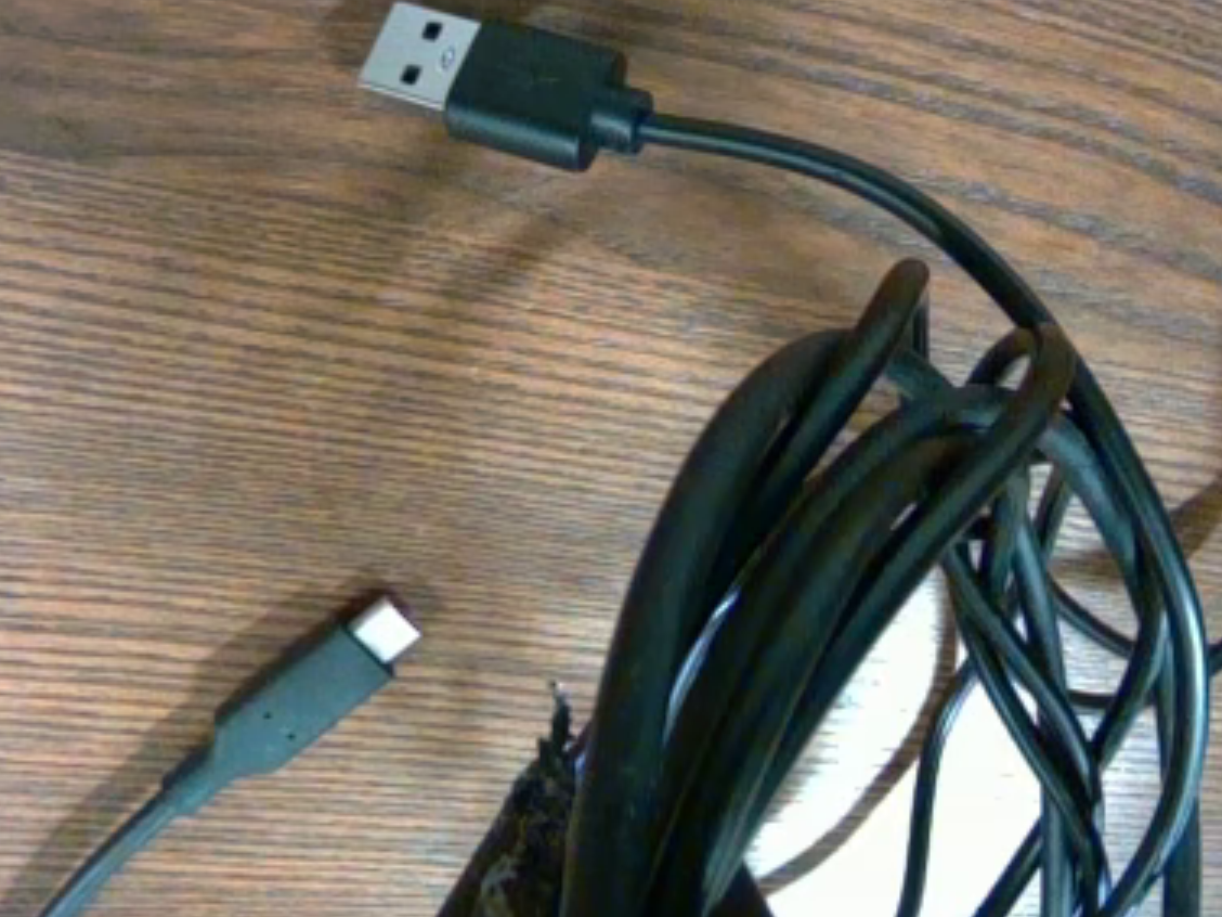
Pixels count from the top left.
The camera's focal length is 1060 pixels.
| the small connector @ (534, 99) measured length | 34 mm. |
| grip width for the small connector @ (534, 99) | 15 mm. |
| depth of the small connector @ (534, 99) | 124 mm. |
